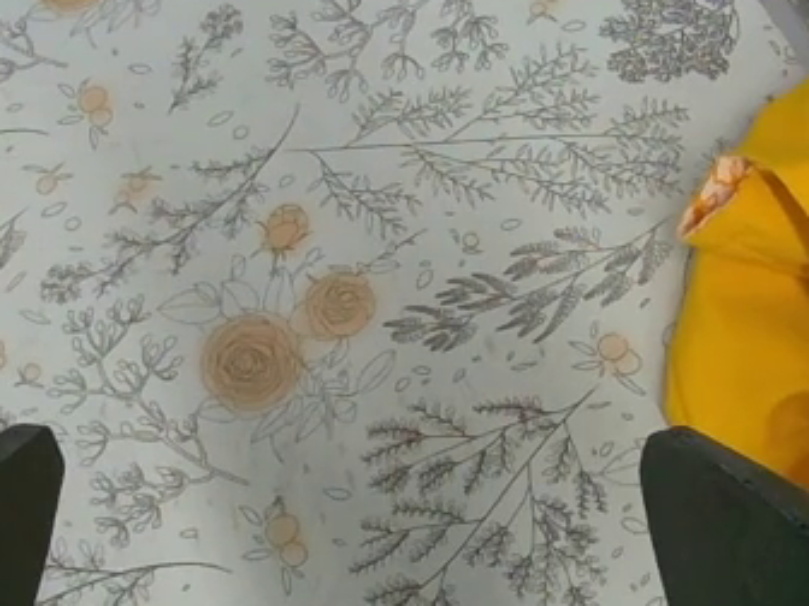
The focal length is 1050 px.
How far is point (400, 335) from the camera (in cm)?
39.7
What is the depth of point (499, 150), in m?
0.412
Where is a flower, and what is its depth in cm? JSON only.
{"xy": [249, 352], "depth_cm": 40.3}
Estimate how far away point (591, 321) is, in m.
0.388
